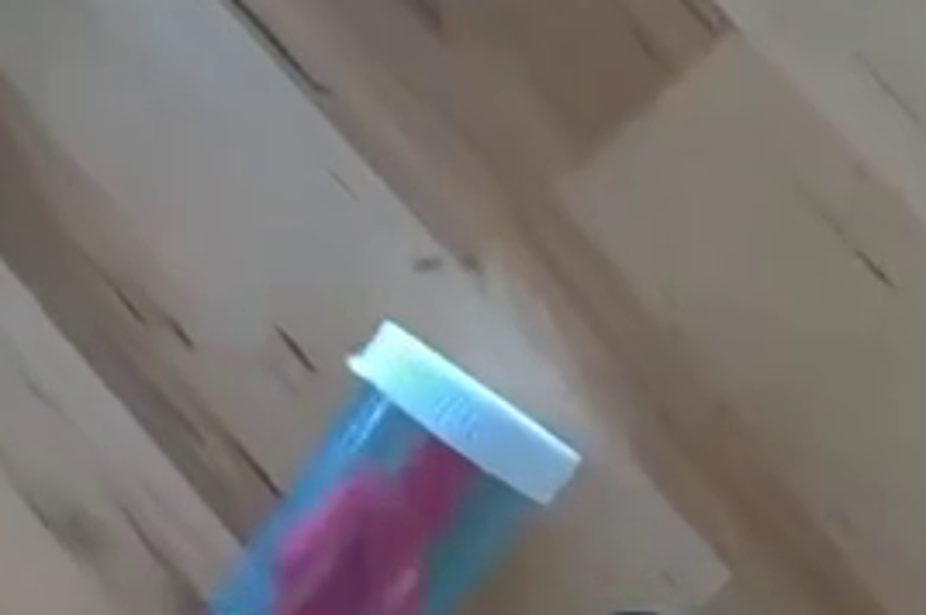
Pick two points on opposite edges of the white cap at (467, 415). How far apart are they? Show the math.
Physical size ~ 2.9 cm
Endpoints: (368, 347), (564, 483)
Size in the image = sqrt((564 - 368)**2 + (483 - 347)**2) = 239 px
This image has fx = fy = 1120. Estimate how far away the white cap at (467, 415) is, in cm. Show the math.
Depth = focal length * physical size / size in the image = 1120 * 2.9 / 239 = 13.6 cm
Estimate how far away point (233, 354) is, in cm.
14.5
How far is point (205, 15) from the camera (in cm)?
14.5
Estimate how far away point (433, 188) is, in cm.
14.1
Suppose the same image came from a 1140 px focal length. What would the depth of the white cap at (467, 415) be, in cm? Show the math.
Depth = focal length * physical size / size in the image = 1140 * 2.9 / 239 = 13.8 cm
